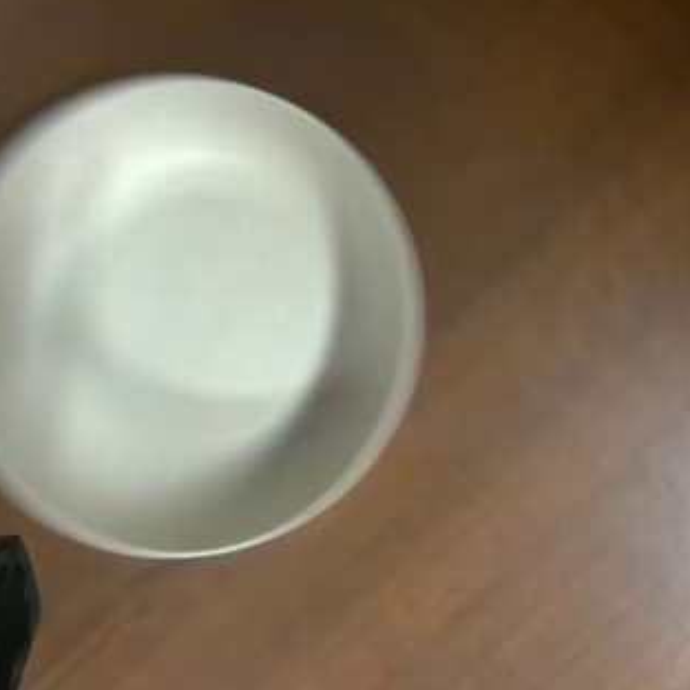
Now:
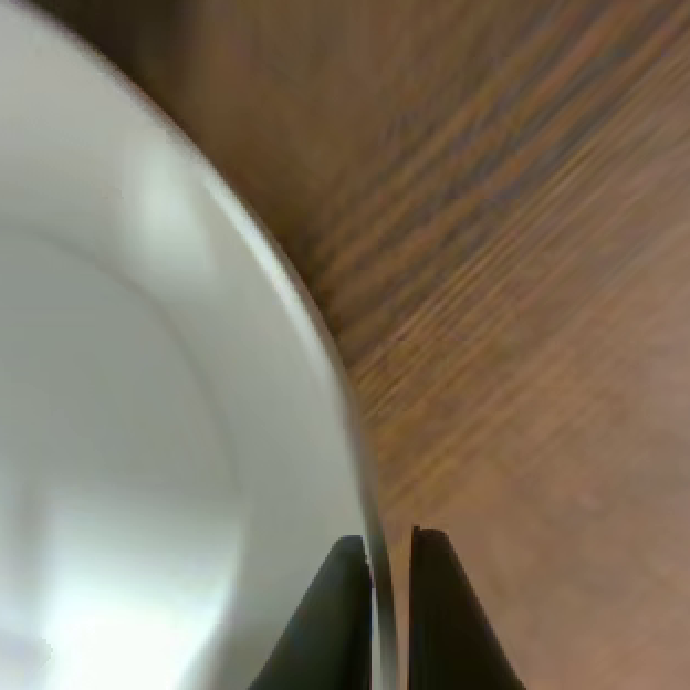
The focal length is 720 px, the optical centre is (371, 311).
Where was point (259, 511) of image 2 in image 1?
[402, 387]
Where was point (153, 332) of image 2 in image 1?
[356, 307]
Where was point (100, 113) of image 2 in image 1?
[348, 213]
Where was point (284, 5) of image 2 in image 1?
[421, 177]
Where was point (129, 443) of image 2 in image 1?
[338, 358]
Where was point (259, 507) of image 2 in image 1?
[402, 384]
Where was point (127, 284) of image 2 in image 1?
[345, 286]
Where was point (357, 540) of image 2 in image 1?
on the gripper
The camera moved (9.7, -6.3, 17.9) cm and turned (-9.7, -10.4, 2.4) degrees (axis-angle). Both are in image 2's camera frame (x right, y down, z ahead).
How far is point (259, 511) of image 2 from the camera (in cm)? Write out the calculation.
In image 1: (402, 387)
Lens distortion: small
Without the rotation = (402, 387) rotated by (9.7, 10.4, -2.4) degrees = (536, 261)
Disparity in x = 536 - 259 = 277 px
Pixels from centre = 536 - 371 = 165 px
Depth = (focal length * move right - pixels from centre * move ahead) / disparity = (720 * 9.7 - 165 * 17.9) / 277 = (6984 - 2953.5) / 277 = 4030.5 / 277 = 14.6 cm
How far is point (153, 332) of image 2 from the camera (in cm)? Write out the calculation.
In image 1: (356, 307)
Lens distortion: small
Without the rotation = (356, 307) rotated by (9.7, 10.4, -2.4) degrees = (486, 180)
Disparity in x = 486 - 153 = 333 px
Pixels from centre = 486 - 371 = 115 px
Depth = (focal length * move right - pixels from centre * move ahead) / disparity = (720 * 9.7 - 115 * 17.9) / 333 = (6984 - 2058.5) / 333 = 4925.5 / 333 = 14.8 cm
